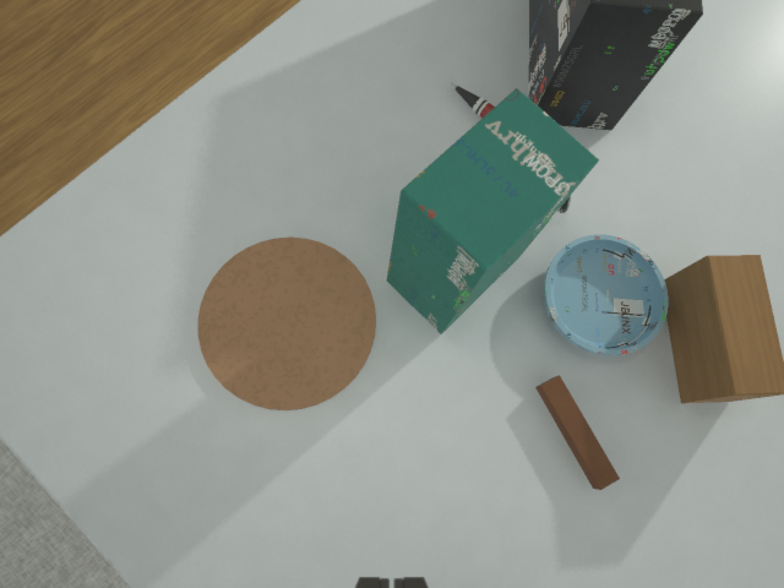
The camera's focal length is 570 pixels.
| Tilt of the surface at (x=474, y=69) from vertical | 90° |
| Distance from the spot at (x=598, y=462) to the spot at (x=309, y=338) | 17.3 centimeters |
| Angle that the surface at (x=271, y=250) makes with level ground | 0° |
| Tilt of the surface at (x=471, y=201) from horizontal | 0° |
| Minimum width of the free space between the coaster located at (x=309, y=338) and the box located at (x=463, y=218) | 1.2 centimeters |
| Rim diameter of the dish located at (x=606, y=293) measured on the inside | 6.6 centimeters |
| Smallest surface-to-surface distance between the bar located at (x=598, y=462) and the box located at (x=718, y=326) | 5.9 centimeters |
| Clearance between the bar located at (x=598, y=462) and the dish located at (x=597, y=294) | 1.9 centimeters |
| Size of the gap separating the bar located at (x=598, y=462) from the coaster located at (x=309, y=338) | 9.7 centimeters |
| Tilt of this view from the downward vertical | 16° |
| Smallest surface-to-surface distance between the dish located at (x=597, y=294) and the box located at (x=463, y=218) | 1.6 centimeters |
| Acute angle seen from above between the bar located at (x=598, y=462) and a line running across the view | 63° |
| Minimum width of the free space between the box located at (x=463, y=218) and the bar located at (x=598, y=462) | 5.9 centimeters |
